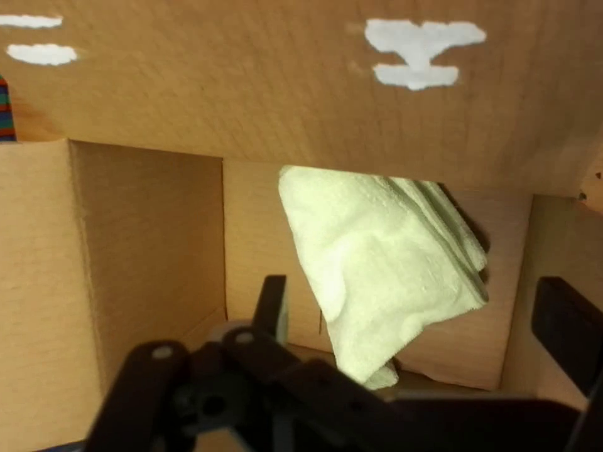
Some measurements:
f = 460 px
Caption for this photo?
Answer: A robot gripper reaches toward the inside of an open box.
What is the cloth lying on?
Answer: It is lying on the bottom of a brown cardboard box.
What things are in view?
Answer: A folded pale green cloth, an open cardboard box with white marks on a flap, and black gripper parts.
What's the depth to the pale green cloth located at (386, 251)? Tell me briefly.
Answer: 0.367 m, roughly.
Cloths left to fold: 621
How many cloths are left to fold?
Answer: There are 621 cloths left to fold.
